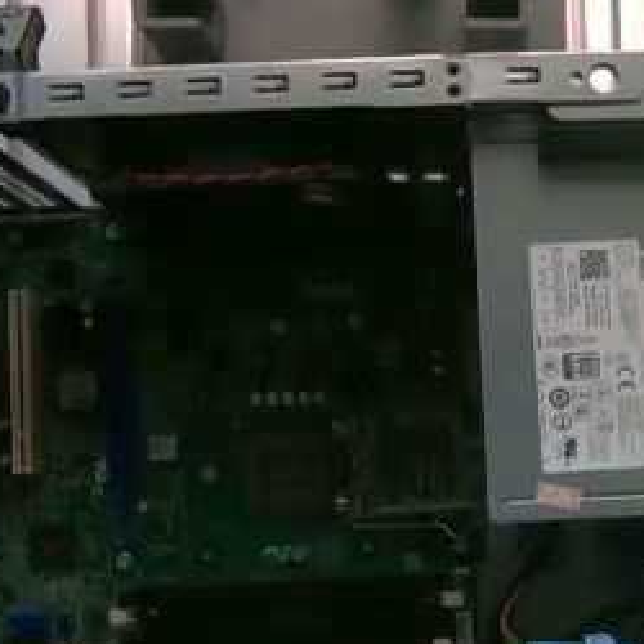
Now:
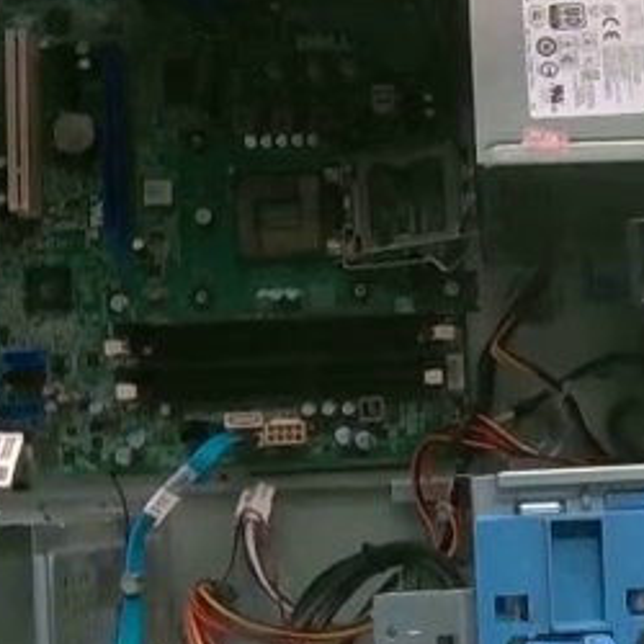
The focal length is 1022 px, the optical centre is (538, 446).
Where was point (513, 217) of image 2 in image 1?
hidden
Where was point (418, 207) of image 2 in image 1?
[426, 465]
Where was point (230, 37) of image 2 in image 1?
[235, 288]
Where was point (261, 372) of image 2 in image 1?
[268, 633]
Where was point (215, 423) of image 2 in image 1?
out of view
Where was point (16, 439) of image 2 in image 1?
out of view
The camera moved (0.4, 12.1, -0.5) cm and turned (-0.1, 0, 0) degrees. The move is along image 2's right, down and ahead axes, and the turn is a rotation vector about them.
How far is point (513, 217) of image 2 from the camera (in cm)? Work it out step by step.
In image 1: hidden, so can't triangulate
Estimated depth: about 41.3 cm
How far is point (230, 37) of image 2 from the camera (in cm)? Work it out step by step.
In image 1: (235, 288)
Lens distortion: small
Corrected for the turn = (235, 288) rotated by (0.1, 0, 0) degrees = (235, 286)
Disparity in y = 286 - 37 = 249 px
Pixels from centre = 286 - 446 = -160 px
Depth = (focal length * move down - pixels from centre * move ahead) / disparity = (1022 * 12.1 - (-160) * (-0.5)) / 249 = (12366.2 - 80) / 249 = 12286.2 / 249 = 49.3 cm
